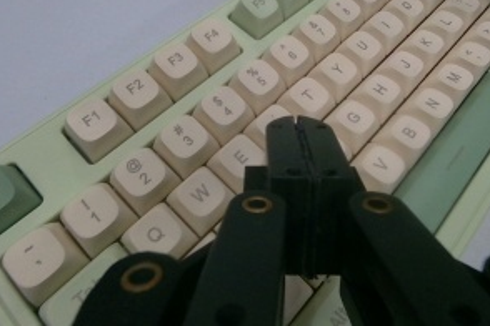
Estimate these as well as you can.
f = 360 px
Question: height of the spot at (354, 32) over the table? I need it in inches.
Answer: approximately 1.2 in

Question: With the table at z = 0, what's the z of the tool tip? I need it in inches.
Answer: approximately 1.8 in

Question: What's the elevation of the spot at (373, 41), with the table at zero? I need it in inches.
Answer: approximately 1.2 in

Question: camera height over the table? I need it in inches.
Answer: approximately 5.7 in

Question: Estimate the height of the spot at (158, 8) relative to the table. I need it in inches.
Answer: approximately 0.0 in

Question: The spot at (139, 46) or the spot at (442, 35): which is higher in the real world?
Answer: the spot at (442, 35)

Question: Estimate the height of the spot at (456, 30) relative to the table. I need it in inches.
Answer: approximately 1.1 in

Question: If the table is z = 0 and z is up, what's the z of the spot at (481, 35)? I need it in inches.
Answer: approximately 1.1 in

